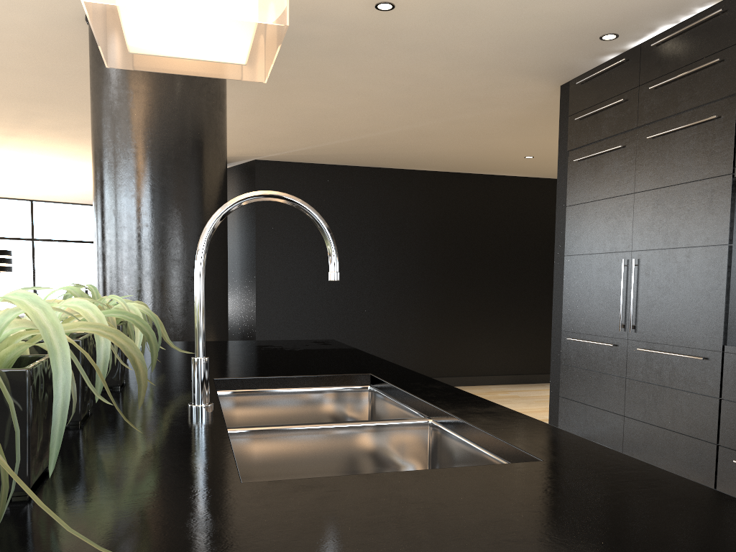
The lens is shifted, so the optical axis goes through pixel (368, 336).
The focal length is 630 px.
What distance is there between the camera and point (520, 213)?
830 centimetres

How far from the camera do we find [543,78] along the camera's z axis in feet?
14.3

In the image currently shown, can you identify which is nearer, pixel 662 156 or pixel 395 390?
pixel 395 390

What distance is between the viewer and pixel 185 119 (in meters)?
3.54

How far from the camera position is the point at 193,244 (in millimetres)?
3635

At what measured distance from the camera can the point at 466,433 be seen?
115 centimetres

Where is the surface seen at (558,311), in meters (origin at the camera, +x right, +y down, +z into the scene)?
(1.37, -0.18, 4.57)

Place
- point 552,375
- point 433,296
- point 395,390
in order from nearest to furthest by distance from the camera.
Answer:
point 395,390 → point 552,375 → point 433,296

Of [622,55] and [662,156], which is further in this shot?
[622,55]

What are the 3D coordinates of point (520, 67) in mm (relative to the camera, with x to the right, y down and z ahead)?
(1000, -1760, 4154)

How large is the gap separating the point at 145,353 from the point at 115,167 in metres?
1.64

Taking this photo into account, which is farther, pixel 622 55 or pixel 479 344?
pixel 479 344

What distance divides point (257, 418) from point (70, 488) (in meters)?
0.92

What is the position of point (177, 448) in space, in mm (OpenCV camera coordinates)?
(-283, 166, 944)

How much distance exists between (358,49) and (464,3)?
0.84 m

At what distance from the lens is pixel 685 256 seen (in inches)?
133

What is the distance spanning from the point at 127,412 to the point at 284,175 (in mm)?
6584

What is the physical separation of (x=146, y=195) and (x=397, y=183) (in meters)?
4.79

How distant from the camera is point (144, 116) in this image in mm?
3393

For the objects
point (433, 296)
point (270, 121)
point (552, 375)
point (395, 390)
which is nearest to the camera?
point (395, 390)

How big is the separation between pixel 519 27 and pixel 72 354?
11.1ft

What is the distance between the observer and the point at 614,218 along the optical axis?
393cm

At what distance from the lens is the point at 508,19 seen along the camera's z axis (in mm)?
3404
